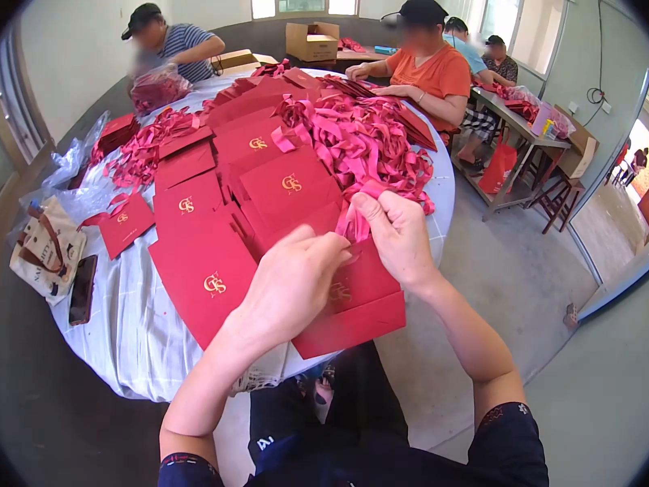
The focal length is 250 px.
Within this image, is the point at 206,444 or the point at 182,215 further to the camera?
the point at 182,215

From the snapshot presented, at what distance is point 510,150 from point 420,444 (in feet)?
6.215

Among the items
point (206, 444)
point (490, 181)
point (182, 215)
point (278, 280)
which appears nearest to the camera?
point (278, 280)

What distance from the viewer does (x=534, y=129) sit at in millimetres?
920

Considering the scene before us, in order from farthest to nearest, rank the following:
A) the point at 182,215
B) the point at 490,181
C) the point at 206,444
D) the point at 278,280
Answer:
the point at 490,181, the point at 182,215, the point at 206,444, the point at 278,280

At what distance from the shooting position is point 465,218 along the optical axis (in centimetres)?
164.4

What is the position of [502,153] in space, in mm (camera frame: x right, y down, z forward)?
(1197, -610, 1290)

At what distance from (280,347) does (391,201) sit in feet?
0.754

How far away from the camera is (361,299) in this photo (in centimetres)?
26.6

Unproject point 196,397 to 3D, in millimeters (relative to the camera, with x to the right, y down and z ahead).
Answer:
(-133, 158, 197)

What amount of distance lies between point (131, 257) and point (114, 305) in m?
0.109

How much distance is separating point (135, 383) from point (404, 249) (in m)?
0.431

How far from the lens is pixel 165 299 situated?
359mm

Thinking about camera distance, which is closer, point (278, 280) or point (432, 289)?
point (278, 280)

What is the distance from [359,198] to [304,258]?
84 mm

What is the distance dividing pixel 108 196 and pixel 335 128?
61.7cm

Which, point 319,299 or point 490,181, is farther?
point 490,181

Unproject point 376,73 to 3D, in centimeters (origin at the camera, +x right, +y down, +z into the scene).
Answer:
(24.7, -81.3, 98.0)

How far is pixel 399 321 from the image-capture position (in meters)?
0.286

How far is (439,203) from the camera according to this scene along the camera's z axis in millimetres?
487

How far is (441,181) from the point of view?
0.534 metres

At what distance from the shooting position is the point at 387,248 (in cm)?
22.4

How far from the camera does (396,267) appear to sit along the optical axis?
22.5 centimetres
